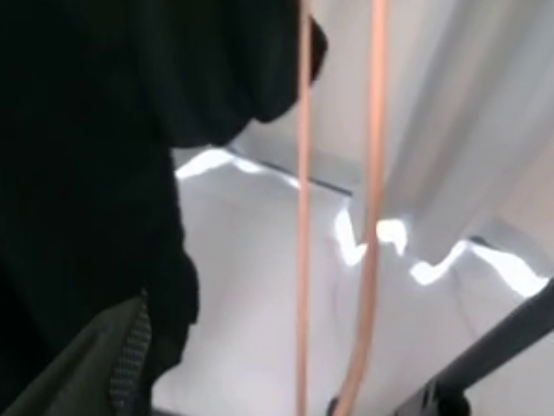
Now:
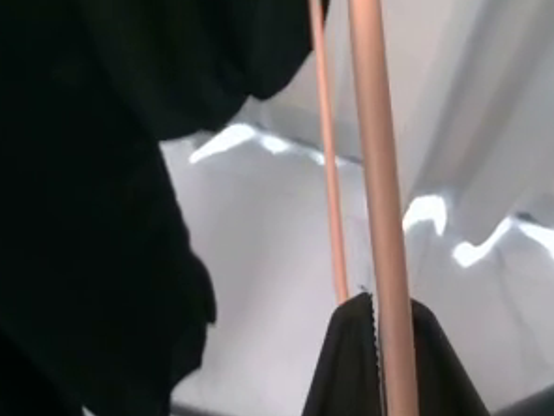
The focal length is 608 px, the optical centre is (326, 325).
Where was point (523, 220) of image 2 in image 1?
[475, 243]
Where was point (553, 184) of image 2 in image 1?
[502, 210]
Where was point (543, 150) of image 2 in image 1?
[493, 179]
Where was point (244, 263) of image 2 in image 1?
[217, 276]
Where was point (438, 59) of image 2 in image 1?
[400, 93]
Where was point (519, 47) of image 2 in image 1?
[471, 86]
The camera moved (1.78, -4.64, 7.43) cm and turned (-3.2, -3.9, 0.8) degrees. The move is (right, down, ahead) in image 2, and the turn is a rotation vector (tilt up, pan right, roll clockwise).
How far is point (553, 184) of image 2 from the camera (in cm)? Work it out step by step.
Same point in image 1: (502, 210)
Lens distortion: small
Without the rotation = (502, 210) rotated by (3.2, 3.9, -0.8) degrees = (548, 169)
Parallax in y = 169 - 184 = -15 px
Pixels from centre = 169 - 325 = -156 px
Depth = (focal length * move down - pixels from centre * move ahead) / parallax = (608 * (-4.64) - (-156) * 7.43) / (-15) = (-2821.12 - (-1159.08)) / (-15) = -1662.04 / (-15) = 110.8 cm
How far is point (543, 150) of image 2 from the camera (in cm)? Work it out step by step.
Same point in image 1: (493, 179)
Lens distortion: small
Without the rotation = (493, 179) rotated by (3.2, 3.9, -0.8) degrees = (539, 136)
Parallax in y = 136 - 150 = -14 px
Pixels from centre = 136 - 325 = -189 px
Depth = (focal length * move down - pixels from centre * move ahead) / parallax = (608 * (-4.64) - (-189) * 7.43) / (-14) = (-2821.12 - (-1404.27)) / (-14) = -1416.85 / (-14) = 101.2 cm
